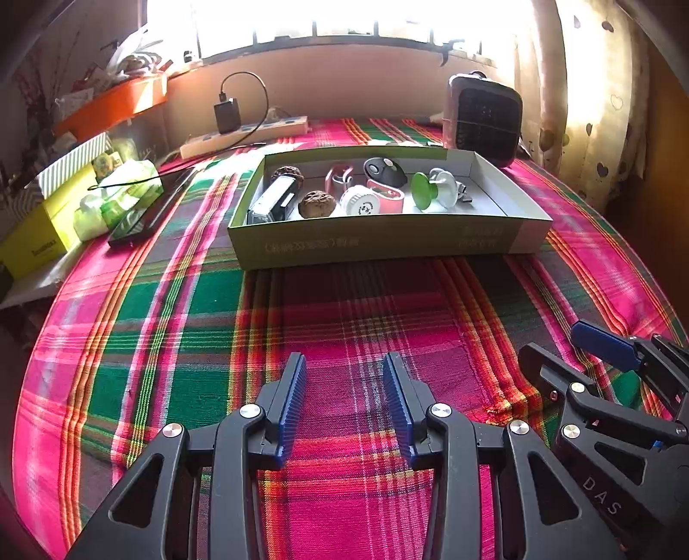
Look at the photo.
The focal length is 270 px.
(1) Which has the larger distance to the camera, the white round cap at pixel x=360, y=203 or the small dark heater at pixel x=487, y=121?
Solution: small dark heater
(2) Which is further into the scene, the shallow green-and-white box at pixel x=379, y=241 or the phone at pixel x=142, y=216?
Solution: phone
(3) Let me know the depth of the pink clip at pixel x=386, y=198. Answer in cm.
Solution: 19.9
